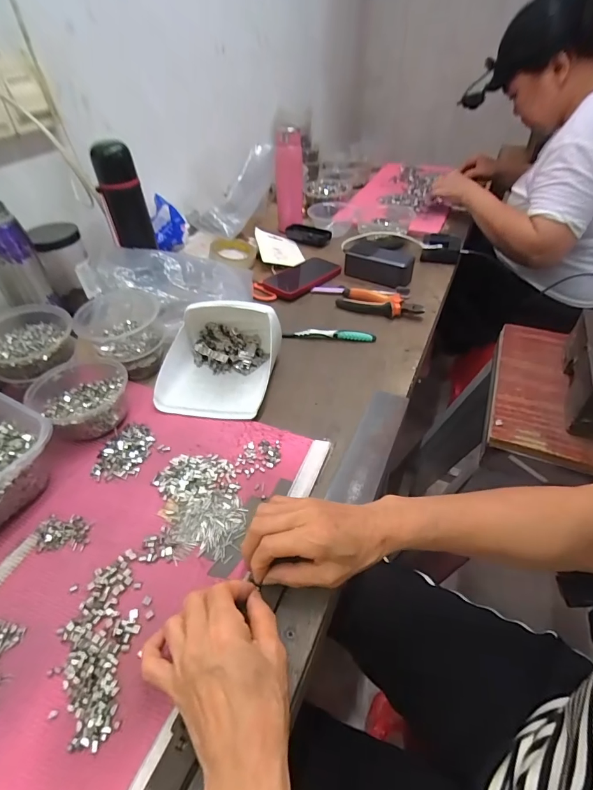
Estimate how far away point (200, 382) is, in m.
0.515
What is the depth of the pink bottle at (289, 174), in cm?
100.7
